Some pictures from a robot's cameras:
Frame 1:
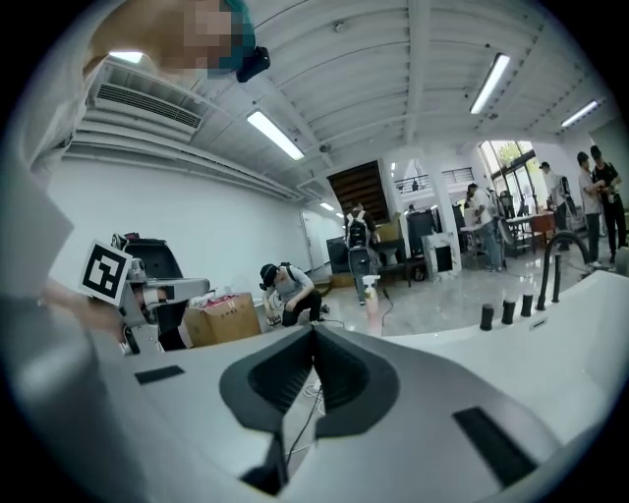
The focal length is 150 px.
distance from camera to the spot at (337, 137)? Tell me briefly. About 6.8 ft from the camera.
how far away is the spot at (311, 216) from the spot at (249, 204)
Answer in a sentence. It's about 9.5 ft.
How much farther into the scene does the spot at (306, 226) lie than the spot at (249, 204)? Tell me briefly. Roughly 7.1 ft.
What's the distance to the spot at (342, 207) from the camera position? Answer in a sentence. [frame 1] The spot at (342, 207) sits about 14.5 ft away.
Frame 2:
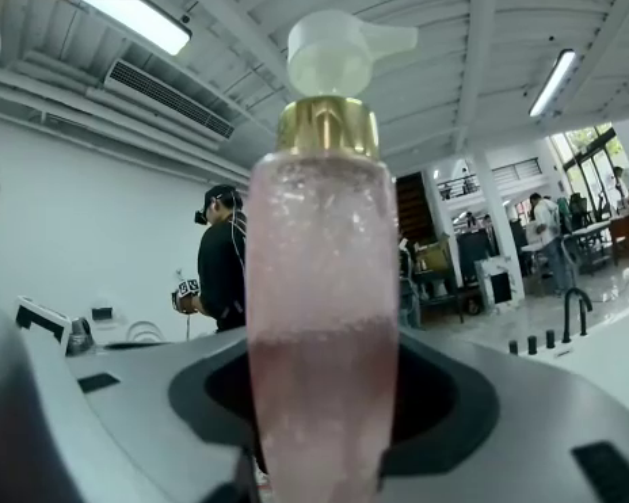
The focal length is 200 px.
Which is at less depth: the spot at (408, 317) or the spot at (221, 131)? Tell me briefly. The spot at (221, 131).
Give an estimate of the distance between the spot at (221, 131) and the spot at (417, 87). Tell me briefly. About 7.2 ft apart.
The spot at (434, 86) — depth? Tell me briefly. Around 5.3 ft.
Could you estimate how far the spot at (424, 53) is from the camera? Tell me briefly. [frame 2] Somewhere near 4.0 ft.
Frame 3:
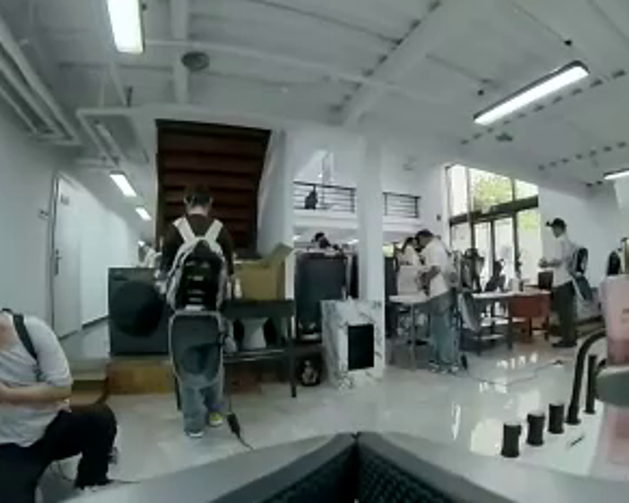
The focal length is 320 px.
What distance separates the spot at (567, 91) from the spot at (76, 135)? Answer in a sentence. The distance is about 17.0 ft.
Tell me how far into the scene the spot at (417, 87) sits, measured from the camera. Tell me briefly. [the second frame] Somewhere near 5.4 ft.
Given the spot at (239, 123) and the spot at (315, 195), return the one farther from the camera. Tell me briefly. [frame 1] Probably the spot at (315, 195).
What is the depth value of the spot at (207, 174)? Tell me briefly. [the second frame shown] Estimated at 7.7 ft.
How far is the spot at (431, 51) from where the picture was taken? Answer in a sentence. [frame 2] The depth is 3.8 ft.
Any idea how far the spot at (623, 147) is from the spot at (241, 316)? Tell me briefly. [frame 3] roughly 18.8 ft
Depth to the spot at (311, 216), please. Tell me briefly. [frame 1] About 17.9 ft.
